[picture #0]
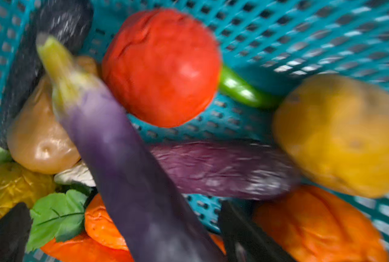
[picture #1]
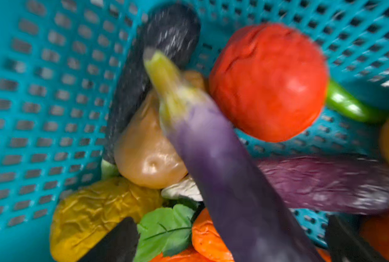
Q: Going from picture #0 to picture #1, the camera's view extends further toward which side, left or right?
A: left
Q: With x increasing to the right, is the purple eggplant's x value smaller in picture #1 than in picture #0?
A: no
